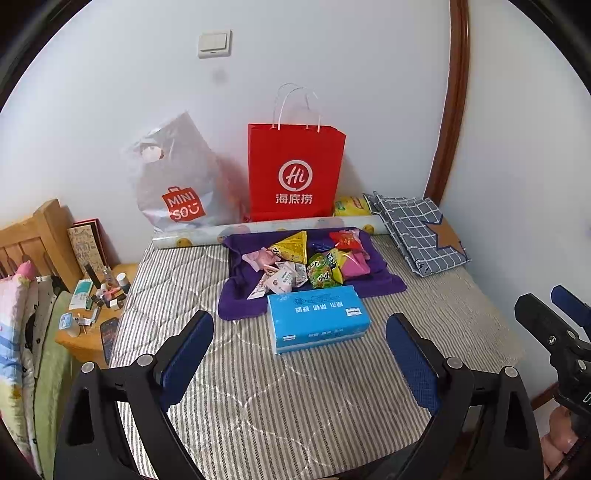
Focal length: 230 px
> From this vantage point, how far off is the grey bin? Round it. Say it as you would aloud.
Not in the image
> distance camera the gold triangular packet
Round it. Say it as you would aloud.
Forty-seven centimetres
